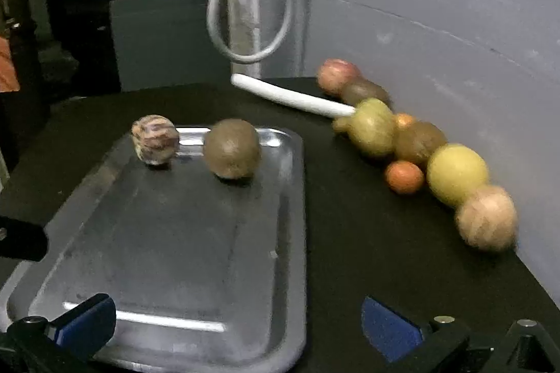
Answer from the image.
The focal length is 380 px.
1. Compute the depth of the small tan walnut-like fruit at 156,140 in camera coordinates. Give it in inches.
14.3 inches.
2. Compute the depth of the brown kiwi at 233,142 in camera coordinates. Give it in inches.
13.5 inches.
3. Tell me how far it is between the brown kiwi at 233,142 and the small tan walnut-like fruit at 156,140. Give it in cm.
7.9 centimetres.
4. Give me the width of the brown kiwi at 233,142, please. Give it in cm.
5.4 centimetres.
